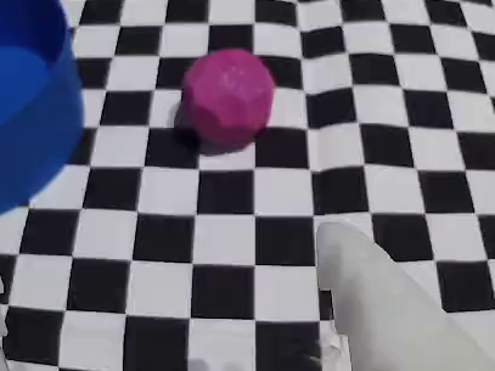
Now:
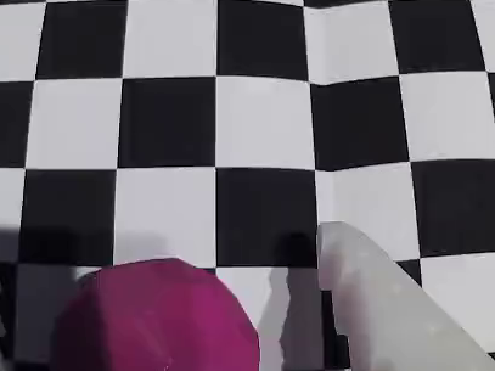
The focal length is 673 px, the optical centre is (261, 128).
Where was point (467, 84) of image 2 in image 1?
[378, 28]
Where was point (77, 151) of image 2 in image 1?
[187, 51]
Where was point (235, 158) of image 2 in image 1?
[264, 54]
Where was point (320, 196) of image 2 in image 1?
[305, 70]
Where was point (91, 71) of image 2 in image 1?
[193, 23]
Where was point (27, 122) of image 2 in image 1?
[160, 42]
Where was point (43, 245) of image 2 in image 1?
[169, 86]
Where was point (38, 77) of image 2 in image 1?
[165, 25]
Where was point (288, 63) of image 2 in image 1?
[290, 23]
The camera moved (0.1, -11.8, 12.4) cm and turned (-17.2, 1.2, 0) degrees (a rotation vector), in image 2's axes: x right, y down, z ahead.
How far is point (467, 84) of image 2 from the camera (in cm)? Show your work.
Same point in image 1: (378, 28)
Lens distortion: too large to triangulate
Estimated depth ≈ 13.9 cm
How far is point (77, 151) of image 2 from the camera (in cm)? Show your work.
Same point in image 1: (187, 51)
Lens distortion: too large to triangulate
Estimated depth ≈ 13.2 cm
